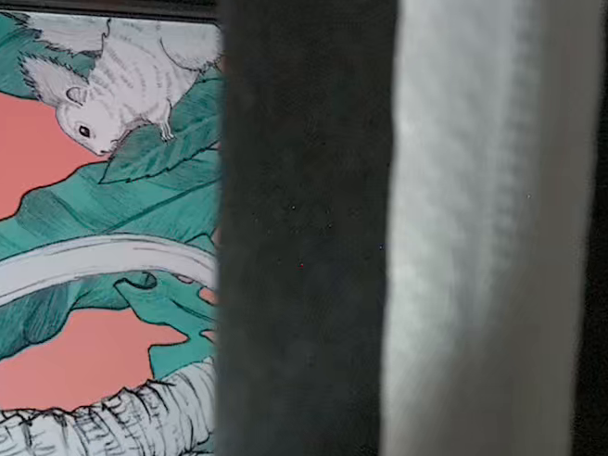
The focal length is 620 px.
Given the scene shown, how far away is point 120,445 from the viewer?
2.329 ft

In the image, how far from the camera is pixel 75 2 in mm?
769

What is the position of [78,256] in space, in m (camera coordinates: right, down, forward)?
(-0.233, 0.022, 0.733)

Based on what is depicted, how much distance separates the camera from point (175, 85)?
0.801 metres

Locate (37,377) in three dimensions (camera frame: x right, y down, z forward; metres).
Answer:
(-0.256, 0.133, 0.700)

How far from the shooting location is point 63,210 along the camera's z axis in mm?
738

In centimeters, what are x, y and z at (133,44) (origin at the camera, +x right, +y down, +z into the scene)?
(-20.3, -21.5, 79.7)

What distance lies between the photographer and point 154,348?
2.410 ft

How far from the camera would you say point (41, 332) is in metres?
0.710

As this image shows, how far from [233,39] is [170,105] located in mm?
772

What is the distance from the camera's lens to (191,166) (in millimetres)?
785

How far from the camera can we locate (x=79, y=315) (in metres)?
0.722

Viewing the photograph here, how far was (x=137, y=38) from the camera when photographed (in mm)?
801
